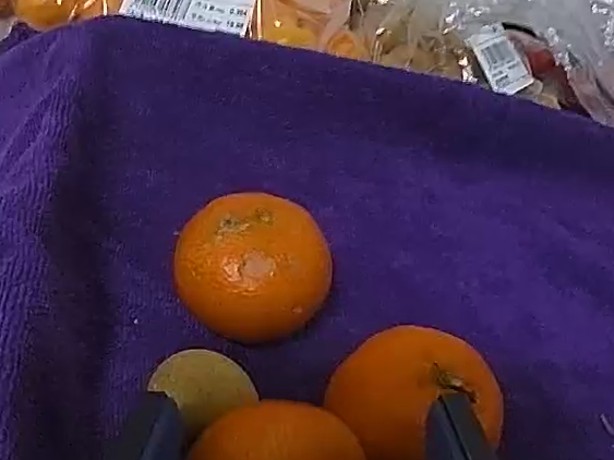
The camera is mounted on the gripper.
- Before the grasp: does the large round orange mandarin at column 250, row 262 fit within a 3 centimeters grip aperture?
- no
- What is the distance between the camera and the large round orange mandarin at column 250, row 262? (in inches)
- 6.6 inches
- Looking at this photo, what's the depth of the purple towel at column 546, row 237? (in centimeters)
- 26.5 centimeters
